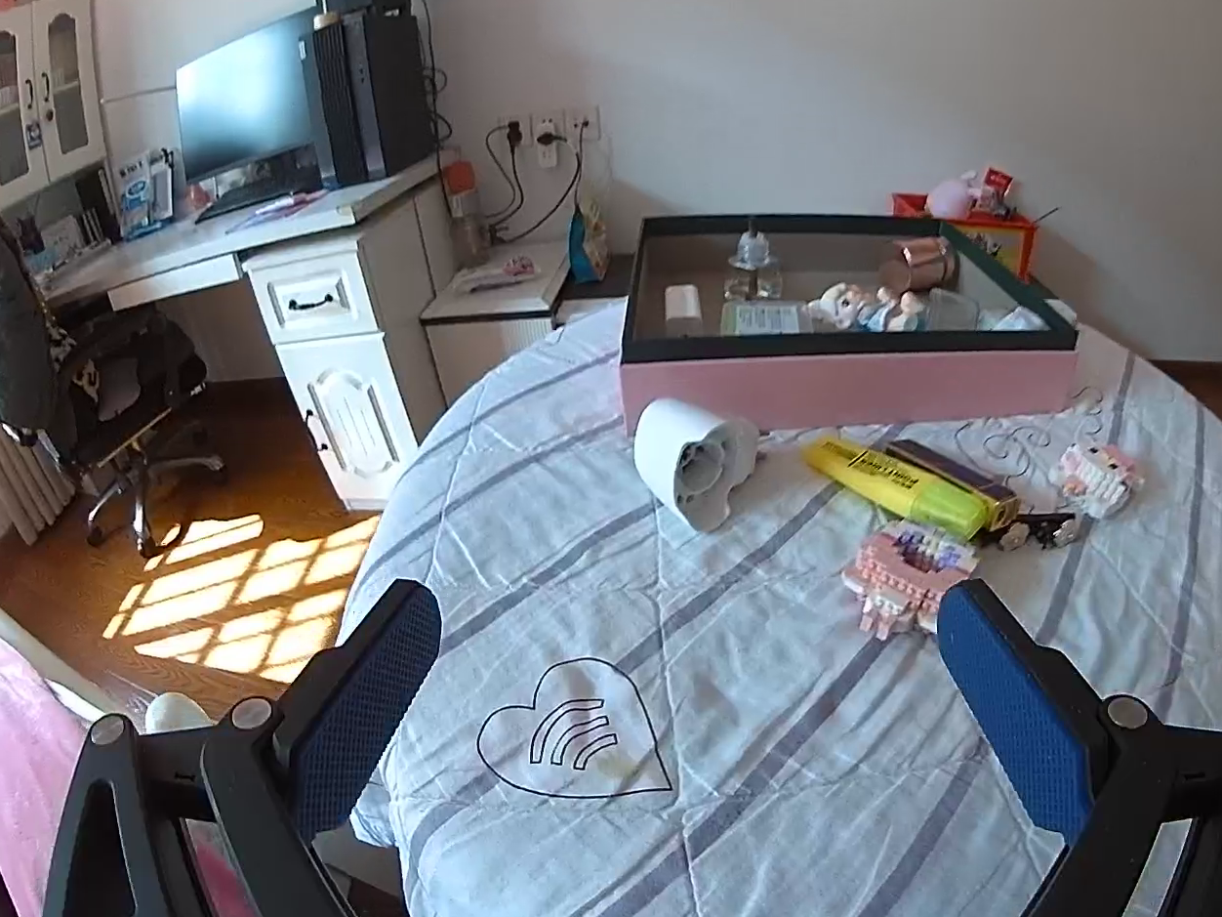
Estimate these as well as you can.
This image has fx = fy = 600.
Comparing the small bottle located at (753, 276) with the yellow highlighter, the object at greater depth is the small bottle.
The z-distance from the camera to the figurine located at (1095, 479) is twenty-five centimetres.
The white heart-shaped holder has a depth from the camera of twenty-eight centimetres.
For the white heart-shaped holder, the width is five centimetres.
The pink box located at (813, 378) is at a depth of thirty-two centimetres.
